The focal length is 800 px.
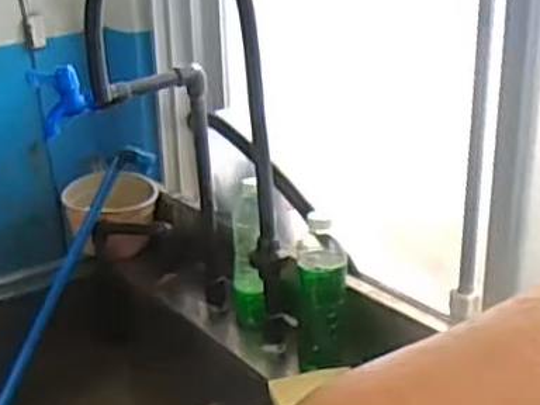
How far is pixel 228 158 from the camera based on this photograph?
1204mm

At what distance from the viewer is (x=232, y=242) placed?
3.658 ft

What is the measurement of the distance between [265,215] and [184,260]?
300 mm

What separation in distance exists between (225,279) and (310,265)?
8.28 inches

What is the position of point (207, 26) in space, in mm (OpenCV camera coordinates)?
(-110, -297, 1393)

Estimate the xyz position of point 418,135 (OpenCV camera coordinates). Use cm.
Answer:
(20.4, -9.2, 122.4)

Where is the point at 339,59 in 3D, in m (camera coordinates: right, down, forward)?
(0.098, -0.212, 1.274)

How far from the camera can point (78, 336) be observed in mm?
1289

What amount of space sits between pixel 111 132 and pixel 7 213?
0.25 m

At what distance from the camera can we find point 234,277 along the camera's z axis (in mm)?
1119

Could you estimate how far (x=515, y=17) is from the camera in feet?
2.83

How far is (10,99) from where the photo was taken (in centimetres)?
141.9

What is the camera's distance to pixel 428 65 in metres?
1.23

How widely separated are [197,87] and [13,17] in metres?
0.48

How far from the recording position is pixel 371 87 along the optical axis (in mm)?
1256

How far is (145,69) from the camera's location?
4.619ft
